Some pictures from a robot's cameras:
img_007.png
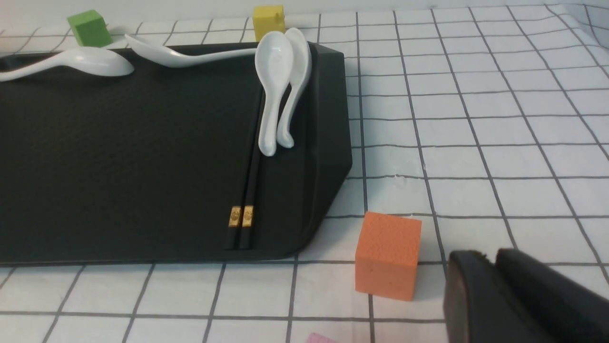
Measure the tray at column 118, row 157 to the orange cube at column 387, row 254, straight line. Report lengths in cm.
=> 25.9
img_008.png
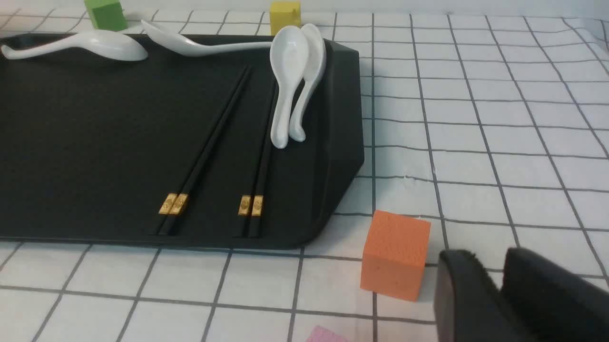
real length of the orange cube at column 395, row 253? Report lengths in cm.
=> 4.9
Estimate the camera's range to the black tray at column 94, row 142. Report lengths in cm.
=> 37.9
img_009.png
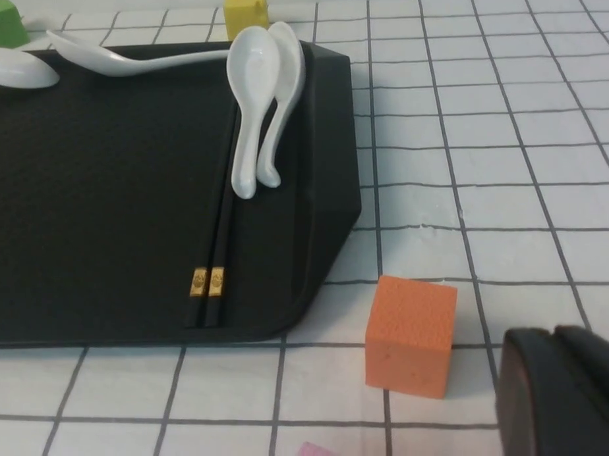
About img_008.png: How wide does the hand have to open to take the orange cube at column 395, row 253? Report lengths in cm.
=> 3.5
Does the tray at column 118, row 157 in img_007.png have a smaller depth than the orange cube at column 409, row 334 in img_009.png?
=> no
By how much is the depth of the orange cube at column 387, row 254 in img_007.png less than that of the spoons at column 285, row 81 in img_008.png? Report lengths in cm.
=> 17.7
